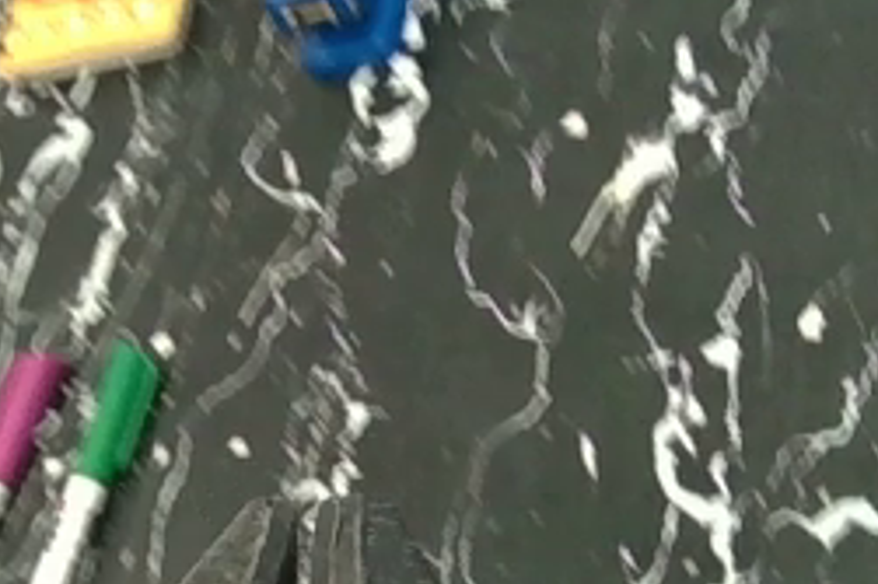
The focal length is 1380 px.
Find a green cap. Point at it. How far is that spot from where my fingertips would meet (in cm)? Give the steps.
Where the fingertips would meet: at (305, 521), depth ≈ 14.9 cm
Green cap: at (134, 379), depth ≈ 39.5 cm
Ahead = object depth - fingertip depth = 39.5 - 14.9 = 24.6 cm
Right of the fingertips ≈ -6.2 cm
Down from the fingertips ≈ -1.3 cm
Distance = sqrt(ahead^2 + right^2 + down^2) = sqrt(24.6^2 + (-6.2)^2 + (-1.3)^2) = 25.4 cm
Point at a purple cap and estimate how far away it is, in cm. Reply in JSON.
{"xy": [33, 386], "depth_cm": 41.3}
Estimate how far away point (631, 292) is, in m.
0.338
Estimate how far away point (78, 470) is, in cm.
38.9
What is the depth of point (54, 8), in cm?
48.5
